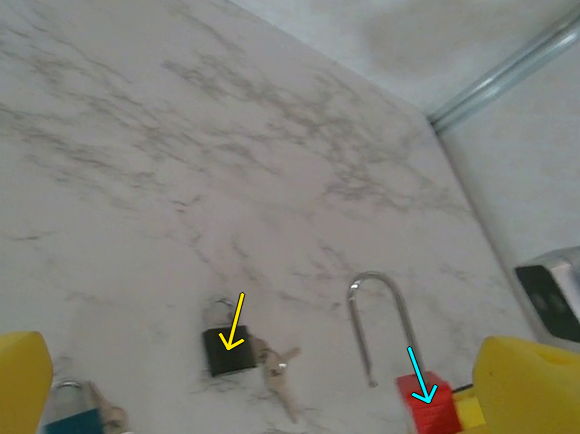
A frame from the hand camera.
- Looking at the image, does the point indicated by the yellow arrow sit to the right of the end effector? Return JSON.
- {"estimate": false}
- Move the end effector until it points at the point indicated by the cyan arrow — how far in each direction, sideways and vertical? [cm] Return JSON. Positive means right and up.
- {"right_cm": 7.6, "up_cm": -9.0}
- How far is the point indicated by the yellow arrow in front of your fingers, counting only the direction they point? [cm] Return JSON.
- {"estimate_cm": 12.0}
